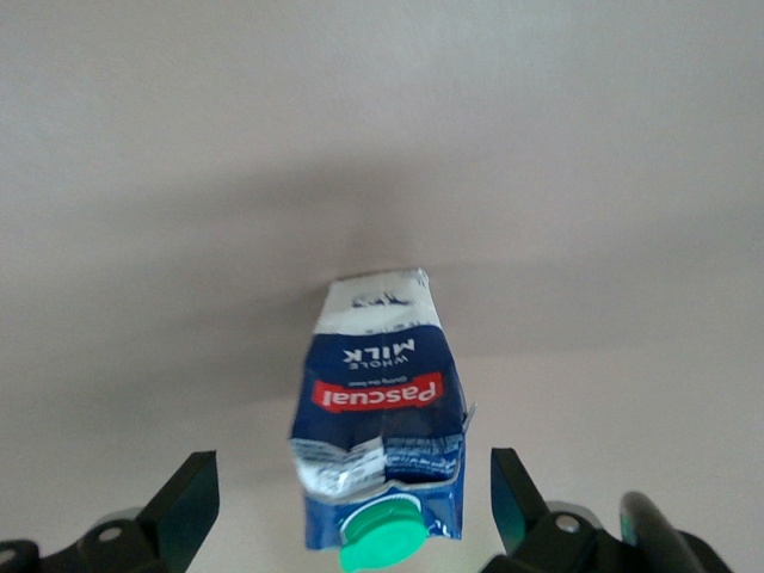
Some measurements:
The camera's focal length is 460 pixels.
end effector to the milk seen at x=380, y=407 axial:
1.0 centimeters
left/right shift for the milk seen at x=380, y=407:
right by 0.9 centimeters
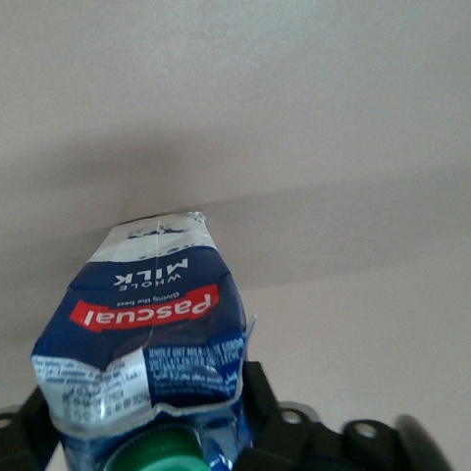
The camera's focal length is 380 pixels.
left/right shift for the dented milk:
left by 0.3 centimeters
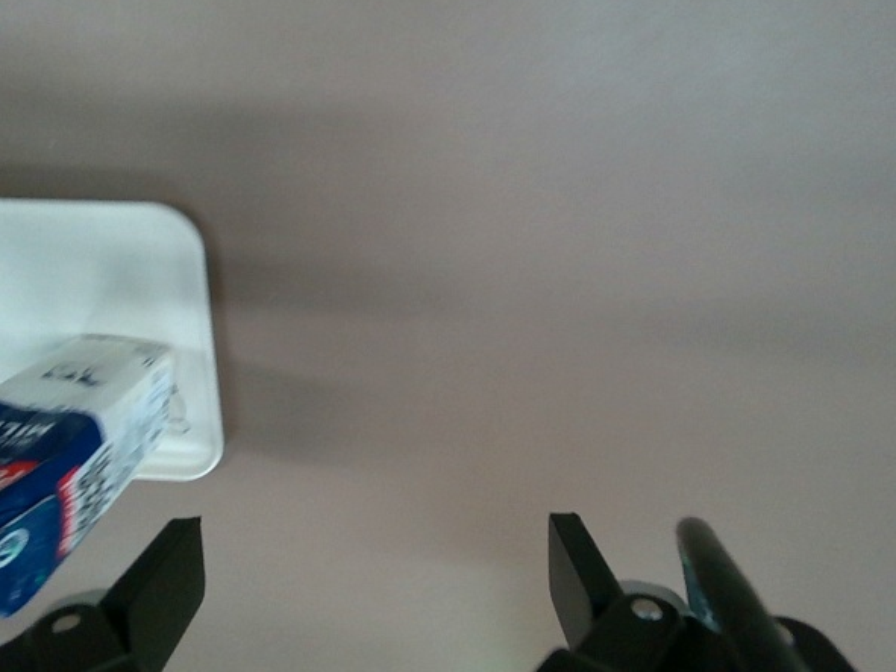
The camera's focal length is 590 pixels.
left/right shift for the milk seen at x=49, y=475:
left by 16.7 centimeters
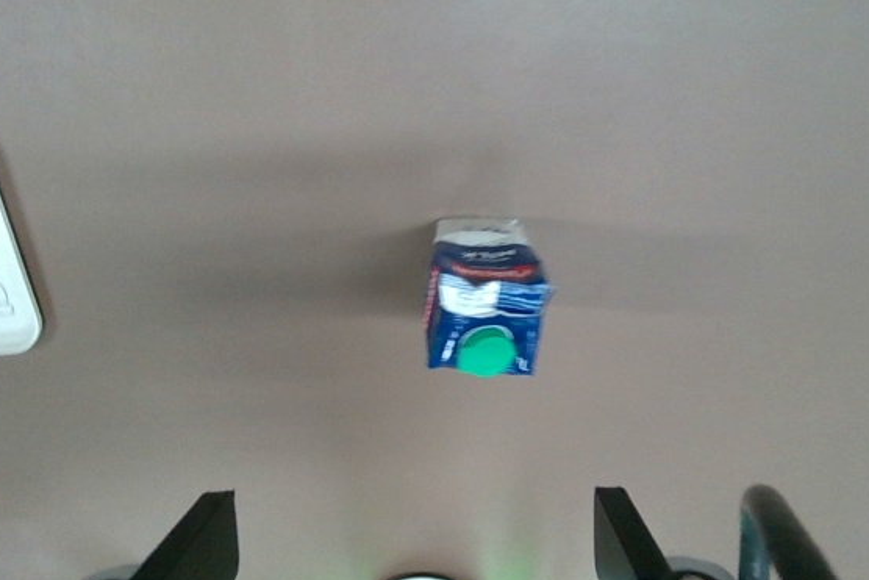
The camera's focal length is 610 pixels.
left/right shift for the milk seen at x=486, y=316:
right by 3.0 centimeters
